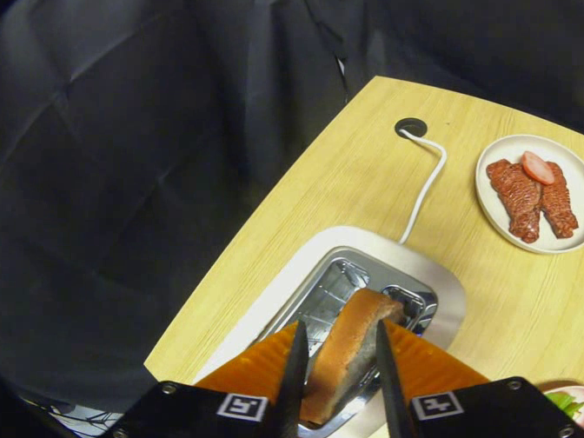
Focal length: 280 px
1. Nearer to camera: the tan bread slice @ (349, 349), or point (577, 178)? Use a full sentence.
When the tan bread slice @ (349, 349) and point (577, 178) are compared by distance to the camera, the closer is the tan bread slice @ (349, 349).
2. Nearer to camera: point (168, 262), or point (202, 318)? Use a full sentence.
When point (168, 262) and point (202, 318) are compared by distance to the camera, the closer is point (202, 318).
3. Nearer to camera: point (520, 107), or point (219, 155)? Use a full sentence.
When point (520, 107) and point (219, 155) are compared by distance to the camera, the closer is point (520, 107).
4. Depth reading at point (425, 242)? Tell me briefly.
The z-distance from the camera to point (425, 242) is 32.2 centimetres.
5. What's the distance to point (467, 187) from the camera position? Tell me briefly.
Point (467, 187) lies at roughly 33.6 centimetres from the camera.
